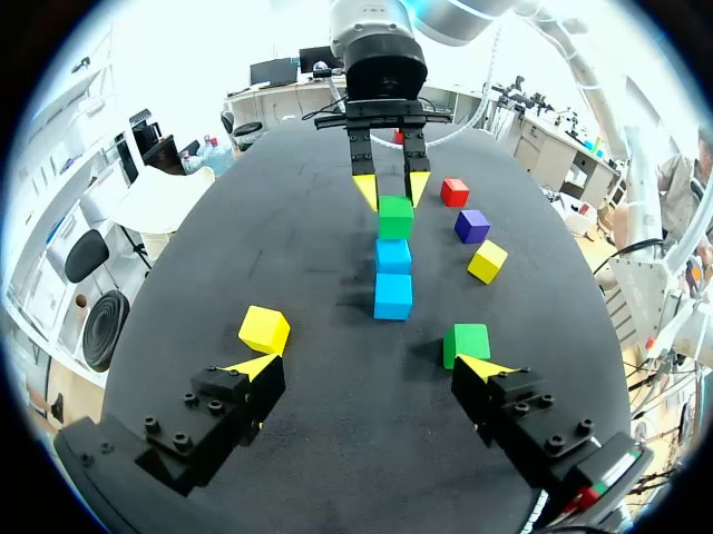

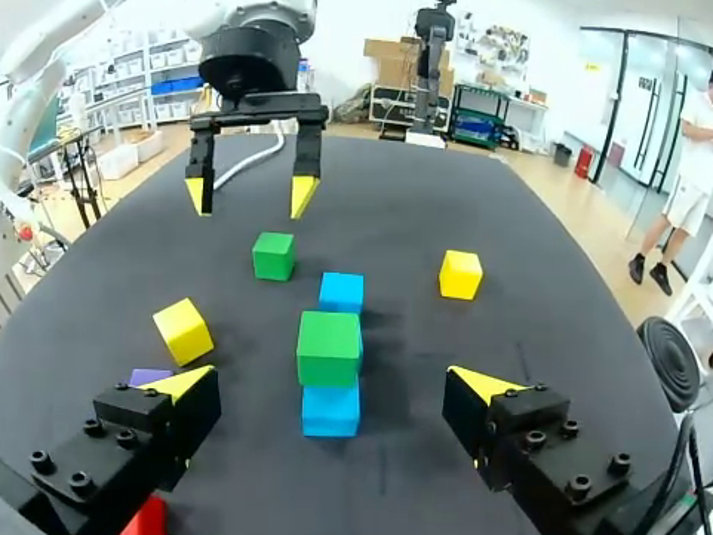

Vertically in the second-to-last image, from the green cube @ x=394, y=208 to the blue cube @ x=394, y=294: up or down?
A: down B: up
A: down
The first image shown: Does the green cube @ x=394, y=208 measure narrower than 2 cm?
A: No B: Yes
A: No
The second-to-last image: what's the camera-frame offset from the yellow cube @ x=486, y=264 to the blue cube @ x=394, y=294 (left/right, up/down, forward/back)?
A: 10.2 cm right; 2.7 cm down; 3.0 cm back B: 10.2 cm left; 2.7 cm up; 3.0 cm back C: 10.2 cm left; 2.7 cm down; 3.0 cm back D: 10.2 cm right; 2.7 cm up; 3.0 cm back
C: 10.2 cm left; 2.7 cm down; 3.0 cm back
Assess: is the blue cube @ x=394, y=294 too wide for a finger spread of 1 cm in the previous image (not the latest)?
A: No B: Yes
B: Yes
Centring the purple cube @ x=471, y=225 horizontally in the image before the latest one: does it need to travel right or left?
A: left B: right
A: left
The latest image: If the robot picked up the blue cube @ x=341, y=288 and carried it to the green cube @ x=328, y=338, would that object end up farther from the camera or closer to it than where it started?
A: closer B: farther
A: closer
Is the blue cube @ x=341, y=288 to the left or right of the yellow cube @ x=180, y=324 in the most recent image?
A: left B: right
B: right
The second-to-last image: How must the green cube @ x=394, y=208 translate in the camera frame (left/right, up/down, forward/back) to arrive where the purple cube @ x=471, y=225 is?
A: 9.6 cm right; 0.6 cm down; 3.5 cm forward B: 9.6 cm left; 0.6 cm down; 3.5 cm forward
A: 9.6 cm right; 0.6 cm down; 3.5 cm forward
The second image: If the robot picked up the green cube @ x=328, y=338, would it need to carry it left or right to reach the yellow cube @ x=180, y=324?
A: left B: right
A: left
